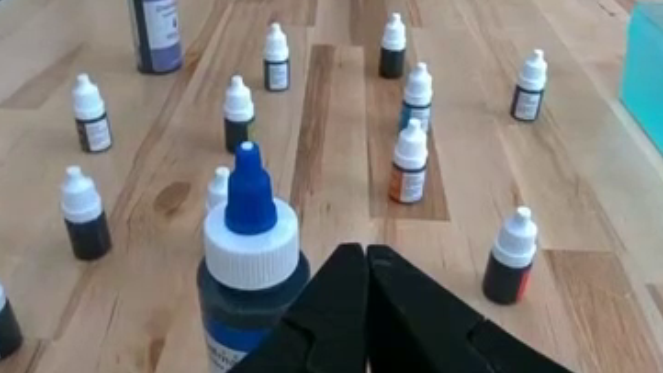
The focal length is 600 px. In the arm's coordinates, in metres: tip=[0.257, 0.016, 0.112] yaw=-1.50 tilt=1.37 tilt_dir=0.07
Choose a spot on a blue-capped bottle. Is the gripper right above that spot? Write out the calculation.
Blue-capped bottle: at (256, 271)
Where the gripper would land: below the image
Error right in the image ≈ -0.026 m
Error up in the image ≈ 0.043 m
Image right, in the arm's axes = (cos(yaw), sin(yaw)) = (cos(-1.50), sin(-1.50)) = (0.071, -0.997)
Image up, in the arm's axes = (-sin(yaw), cos(yaw)) = (0.997, 0.071)
Move = error right × image right + error up × image up = -0.026 × (0.071, -0.997) + 0.043 × (0.997, 0.071) = (0.041, 0.029) m
New position = tip + move = (0.257, 0.016) + (0.041, 0.029) = (0.298, 0.045) m
Length of the move = √(0.041² + 0.029²) = 0.050 m
Lined up (within 0.02 m)? 0.050 ≥ 0.02, so no
